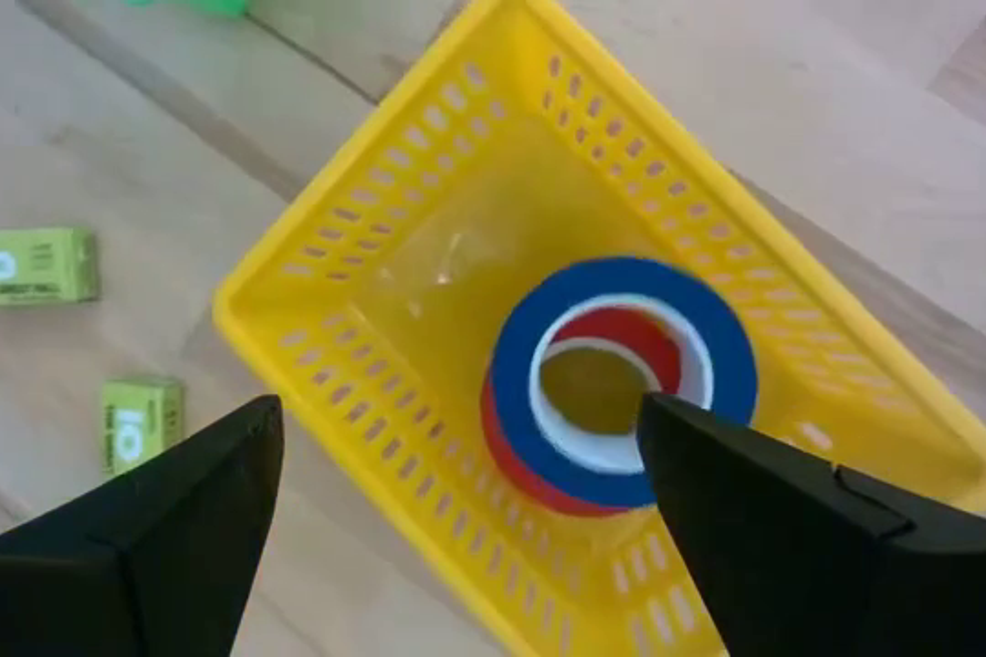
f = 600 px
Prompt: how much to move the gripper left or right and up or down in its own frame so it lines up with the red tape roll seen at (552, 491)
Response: 2.5 centimeters right / 4.3 centimeters down

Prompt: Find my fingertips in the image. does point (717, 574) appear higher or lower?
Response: lower

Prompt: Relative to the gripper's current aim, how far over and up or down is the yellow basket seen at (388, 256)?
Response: 2.2 centimeters left / 0.7 centimeters up

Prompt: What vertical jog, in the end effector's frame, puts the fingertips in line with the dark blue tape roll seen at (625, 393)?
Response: 3.2 centimeters down

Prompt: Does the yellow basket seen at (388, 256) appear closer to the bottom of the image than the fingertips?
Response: no

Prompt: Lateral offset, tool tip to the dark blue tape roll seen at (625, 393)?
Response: 5.5 centimeters right

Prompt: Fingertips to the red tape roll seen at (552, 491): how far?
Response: 6.3 centimeters

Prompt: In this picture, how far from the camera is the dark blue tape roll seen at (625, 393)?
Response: 19.1 centimeters

